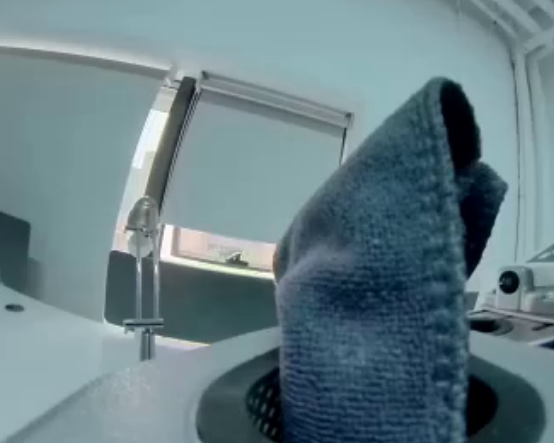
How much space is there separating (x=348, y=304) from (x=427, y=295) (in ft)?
0.08

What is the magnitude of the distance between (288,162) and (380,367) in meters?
1.08

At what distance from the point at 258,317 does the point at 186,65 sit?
1.07 metres

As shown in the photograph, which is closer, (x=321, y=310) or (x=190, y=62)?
(x=321, y=310)

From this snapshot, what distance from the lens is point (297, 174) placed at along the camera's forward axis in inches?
43.41

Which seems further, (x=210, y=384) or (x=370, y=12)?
(x=370, y=12)

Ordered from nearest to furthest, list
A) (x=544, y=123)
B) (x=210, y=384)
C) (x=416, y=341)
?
(x=416, y=341) < (x=210, y=384) < (x=544, y=123)

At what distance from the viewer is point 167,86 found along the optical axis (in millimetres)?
1102

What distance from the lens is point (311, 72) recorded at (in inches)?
38.76

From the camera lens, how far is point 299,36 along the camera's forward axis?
982 millimetres

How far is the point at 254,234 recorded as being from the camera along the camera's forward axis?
43.15 inches

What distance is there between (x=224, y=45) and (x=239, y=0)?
0.851ft

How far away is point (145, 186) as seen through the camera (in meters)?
1.11

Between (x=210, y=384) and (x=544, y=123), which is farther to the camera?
(x=544, y=123)

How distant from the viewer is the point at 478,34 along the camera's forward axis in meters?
1.04

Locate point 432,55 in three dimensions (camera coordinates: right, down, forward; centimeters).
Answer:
(76.1, -89.6, 101.6)

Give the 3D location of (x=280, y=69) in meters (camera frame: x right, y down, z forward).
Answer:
(-0.019, -0.620, 0.979)

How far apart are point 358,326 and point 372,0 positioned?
156.5cm

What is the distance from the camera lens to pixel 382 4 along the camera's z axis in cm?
100.5

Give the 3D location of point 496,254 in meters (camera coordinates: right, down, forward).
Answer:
(1.124, 0.213, 1.019)

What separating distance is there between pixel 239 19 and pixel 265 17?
0.11m

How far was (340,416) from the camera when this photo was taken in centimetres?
6.6

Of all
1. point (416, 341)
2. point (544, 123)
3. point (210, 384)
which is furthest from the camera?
point (544, 123)
